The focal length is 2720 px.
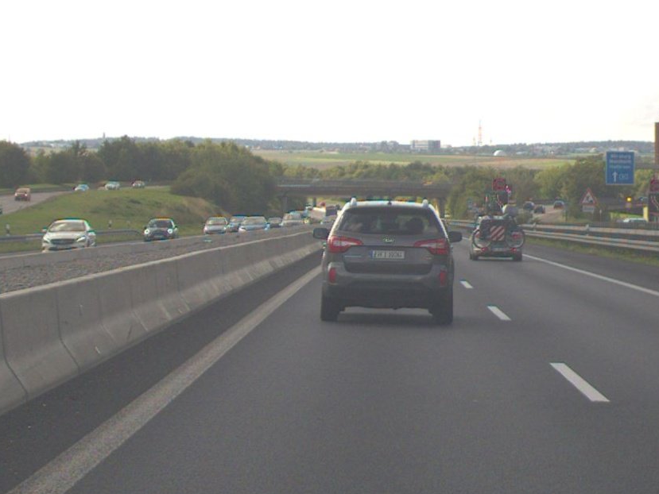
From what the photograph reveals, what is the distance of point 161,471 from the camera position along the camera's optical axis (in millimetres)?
15804

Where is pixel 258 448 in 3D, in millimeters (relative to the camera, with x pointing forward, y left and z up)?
(17377, 449, -1277)

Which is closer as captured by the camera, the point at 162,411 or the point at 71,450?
the point at 71,450

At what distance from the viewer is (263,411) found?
2047cm

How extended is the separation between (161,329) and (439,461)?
45.9 ft

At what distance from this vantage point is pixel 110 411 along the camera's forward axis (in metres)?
20.3

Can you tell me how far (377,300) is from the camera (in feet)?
120

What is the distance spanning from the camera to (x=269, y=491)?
48.2 feet

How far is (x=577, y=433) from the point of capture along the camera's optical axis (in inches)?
748

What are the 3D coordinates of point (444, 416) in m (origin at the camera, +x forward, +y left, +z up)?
(20.20, -0.86, -1.25)

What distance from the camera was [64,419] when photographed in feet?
63.0

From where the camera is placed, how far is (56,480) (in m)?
15.3

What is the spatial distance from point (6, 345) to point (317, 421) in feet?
7.96

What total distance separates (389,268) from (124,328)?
348 inches

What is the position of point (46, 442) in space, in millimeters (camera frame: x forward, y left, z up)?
(17596, 1821, -1252)

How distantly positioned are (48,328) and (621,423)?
519 cm

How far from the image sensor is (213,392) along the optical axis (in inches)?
889

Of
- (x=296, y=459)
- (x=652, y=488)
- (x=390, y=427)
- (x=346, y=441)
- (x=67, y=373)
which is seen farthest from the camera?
(x=67, y=373)

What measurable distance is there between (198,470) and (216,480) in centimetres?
28

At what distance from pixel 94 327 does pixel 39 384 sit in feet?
14.8

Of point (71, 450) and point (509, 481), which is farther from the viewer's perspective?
point (71, 450)

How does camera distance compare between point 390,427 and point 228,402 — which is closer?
point 390,427

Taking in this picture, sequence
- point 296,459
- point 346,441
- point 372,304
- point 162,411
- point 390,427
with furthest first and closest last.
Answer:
1. point 372,304
2. point 162,411
3. point 390,427
4. point 346,441
5. point 296,459
